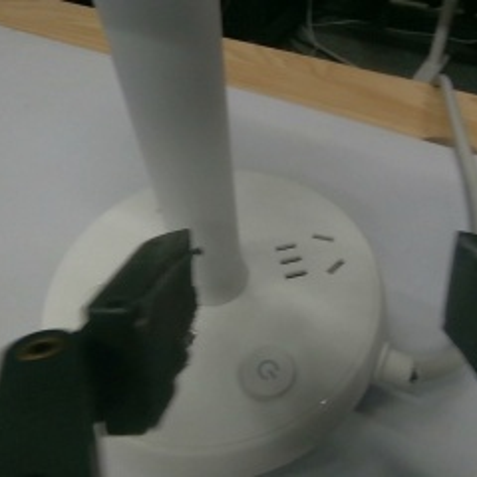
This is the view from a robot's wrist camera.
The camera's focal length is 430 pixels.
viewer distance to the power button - 5.0 inches
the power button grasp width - 0.6 inches
